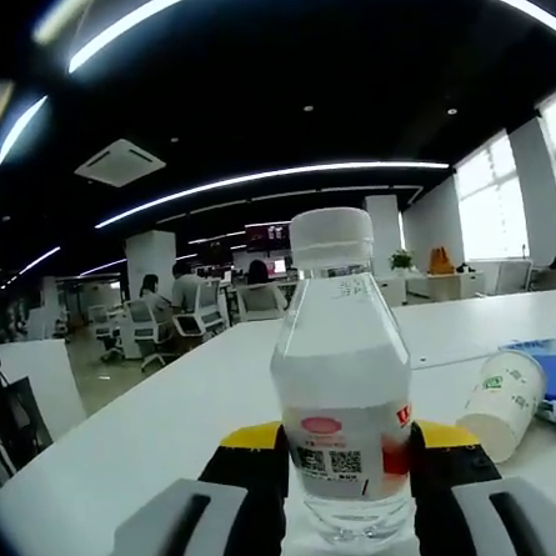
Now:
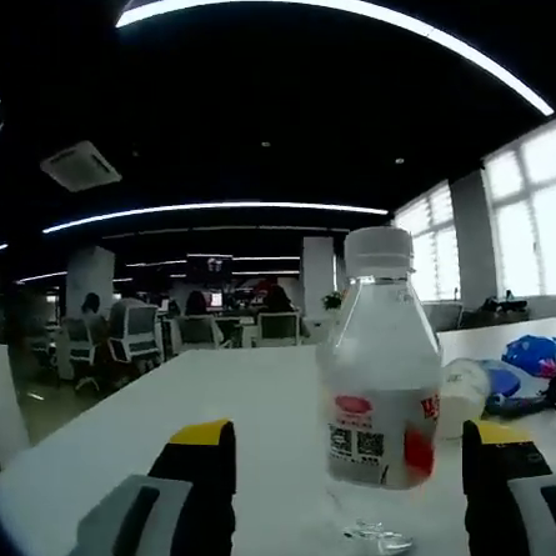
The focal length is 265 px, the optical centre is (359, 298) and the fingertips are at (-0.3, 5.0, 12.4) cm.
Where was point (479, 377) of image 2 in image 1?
[522, 381]
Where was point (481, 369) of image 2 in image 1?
[534, 362]
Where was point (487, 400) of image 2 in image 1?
[537, 409]
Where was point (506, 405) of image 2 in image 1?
out of view
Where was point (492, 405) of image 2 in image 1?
[544, 414]
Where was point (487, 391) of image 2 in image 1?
[538, 397]
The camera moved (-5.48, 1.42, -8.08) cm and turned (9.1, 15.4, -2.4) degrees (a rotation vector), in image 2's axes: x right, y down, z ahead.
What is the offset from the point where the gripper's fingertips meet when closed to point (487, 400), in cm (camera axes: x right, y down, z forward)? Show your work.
Same point in image 1: (537, 409)
Lens distortion: too large to triangulate
Depth by eye ≈ 30.4 cm
Right of the camera ≈ 17.2 cm
Down from the camera ≈ 13.6 cm
Offset = (right, down, depth) - fingertips = (17.2, 13.6, 30.4) - (-0.3, 5.0, 12.4) = (17.5, 8.6, 18.0) cm
Between the fingers? no
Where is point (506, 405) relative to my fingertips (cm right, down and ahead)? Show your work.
Same point in image 1: out of view, so can't triangulate
Depth by eye ≈ 28.3 cm
Right of the camera ≈ 19.1 cm
Down from the camera ≈ 13.9 cm
Offset = (right, down, depth) - fingertips = (19.1, 13.9, 28.3) - (-0.3, 5.0, 12.4) = (19.4, 8.9, 15.9) cm
Between the fingers? no
